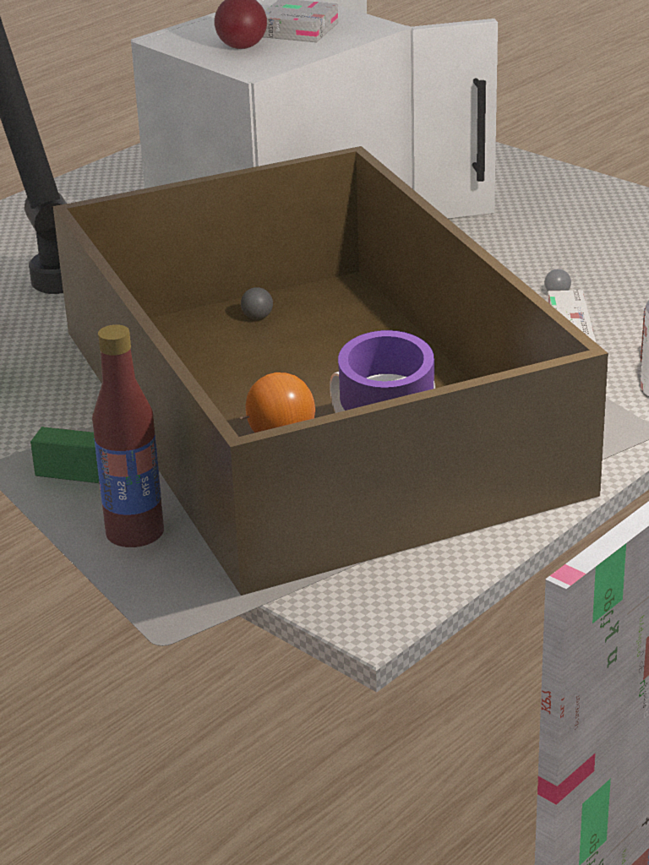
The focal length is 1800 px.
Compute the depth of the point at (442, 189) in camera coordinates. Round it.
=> Maybe 244 cm.
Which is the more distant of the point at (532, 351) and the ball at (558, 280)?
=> It's the ball at (558, 280).
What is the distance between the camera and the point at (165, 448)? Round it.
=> 189 cm.
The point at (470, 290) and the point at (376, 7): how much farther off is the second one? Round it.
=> Approximately 372 cm.
